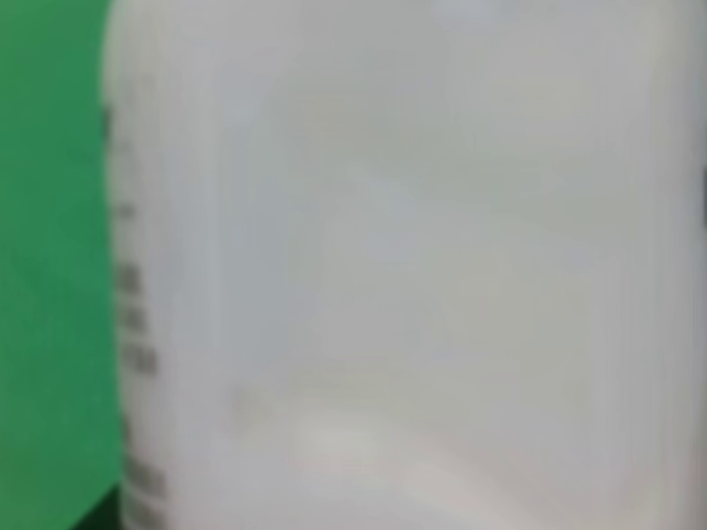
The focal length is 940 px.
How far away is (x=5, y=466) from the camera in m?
0.313

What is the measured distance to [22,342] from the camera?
320 mm

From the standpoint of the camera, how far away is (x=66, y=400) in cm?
31.7

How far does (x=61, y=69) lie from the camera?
1.103ft

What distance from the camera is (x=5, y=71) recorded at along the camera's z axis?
0.336 m

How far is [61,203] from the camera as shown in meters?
0.328

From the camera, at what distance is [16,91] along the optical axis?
335mm

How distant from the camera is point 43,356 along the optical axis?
319 mm

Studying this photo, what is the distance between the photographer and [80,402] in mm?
316
